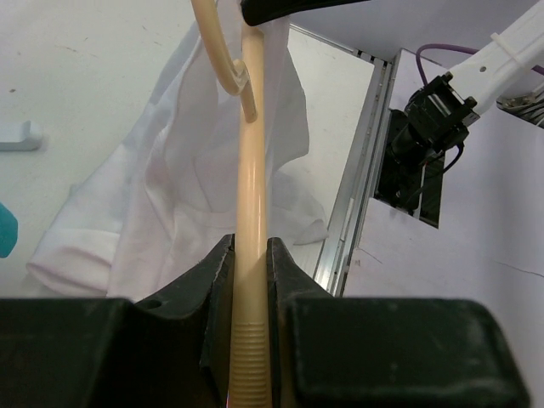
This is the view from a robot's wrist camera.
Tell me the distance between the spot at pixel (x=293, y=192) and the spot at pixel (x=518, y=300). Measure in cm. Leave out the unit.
37.3
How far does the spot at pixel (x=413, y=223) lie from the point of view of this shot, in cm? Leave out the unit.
50.8
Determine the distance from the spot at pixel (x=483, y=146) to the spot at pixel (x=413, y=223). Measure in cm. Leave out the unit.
26.4
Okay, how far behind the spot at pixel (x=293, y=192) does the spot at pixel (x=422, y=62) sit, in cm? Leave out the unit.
21.2
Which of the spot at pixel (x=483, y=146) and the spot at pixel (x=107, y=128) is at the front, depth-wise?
spot at pixel (x=107, y=128)
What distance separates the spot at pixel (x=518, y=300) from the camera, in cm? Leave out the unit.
49.2
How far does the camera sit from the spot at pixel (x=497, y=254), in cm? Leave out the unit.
52.3
